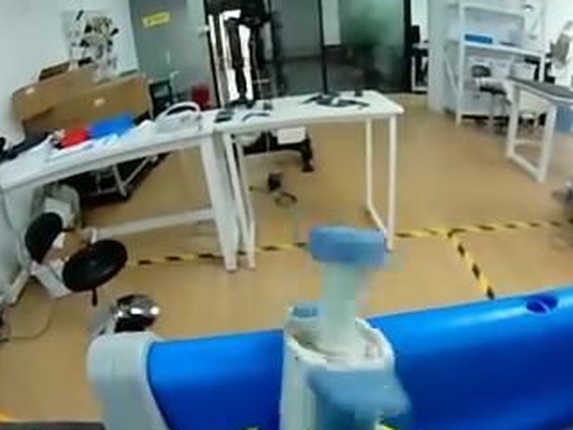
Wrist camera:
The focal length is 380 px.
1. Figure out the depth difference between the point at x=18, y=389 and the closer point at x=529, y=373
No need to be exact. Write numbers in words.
One hundred twenty-one centimetres
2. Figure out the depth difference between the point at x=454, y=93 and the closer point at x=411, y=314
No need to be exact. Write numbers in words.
Three hundred ninety centimetres
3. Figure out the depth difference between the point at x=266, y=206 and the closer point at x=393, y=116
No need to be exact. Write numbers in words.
Ninety-four centimetres
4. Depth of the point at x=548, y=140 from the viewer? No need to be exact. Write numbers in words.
Two hundred thirty-seven centimetres
